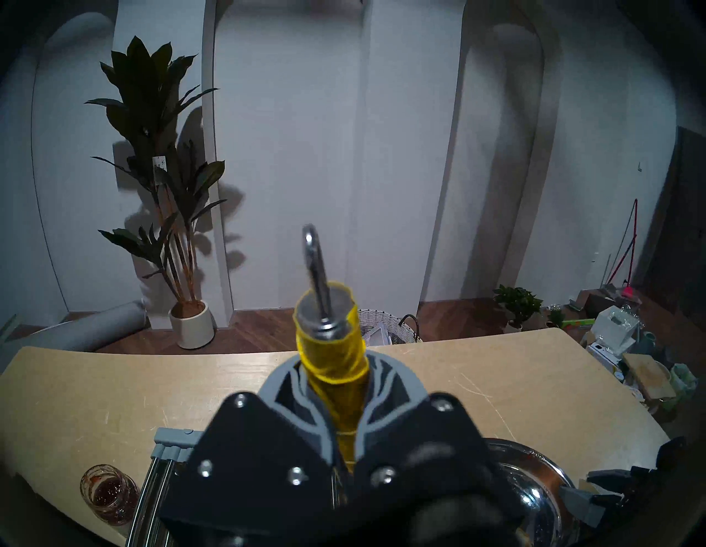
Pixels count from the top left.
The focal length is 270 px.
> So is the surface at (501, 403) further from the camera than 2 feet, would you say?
nope
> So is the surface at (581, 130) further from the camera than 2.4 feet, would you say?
yep
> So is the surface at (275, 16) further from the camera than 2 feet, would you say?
yep
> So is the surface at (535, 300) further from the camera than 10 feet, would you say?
nope
